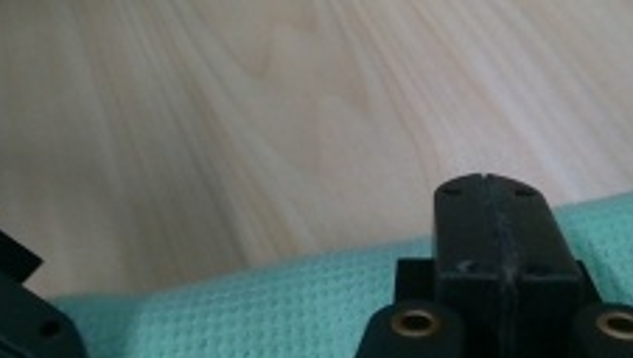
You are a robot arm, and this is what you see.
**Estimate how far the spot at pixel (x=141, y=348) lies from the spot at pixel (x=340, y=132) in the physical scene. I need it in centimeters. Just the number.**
9.1

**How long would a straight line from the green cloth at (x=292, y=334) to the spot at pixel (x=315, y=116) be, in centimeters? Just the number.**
9.4

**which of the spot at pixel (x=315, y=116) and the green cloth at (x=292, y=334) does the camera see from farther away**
spot at pixel (x=315, y=116)

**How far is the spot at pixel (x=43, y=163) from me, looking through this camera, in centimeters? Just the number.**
19.8

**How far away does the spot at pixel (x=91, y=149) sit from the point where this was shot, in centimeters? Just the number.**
19.6

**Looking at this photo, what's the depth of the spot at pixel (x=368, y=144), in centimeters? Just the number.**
17.1

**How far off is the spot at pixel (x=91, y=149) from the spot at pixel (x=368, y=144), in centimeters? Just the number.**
8.5

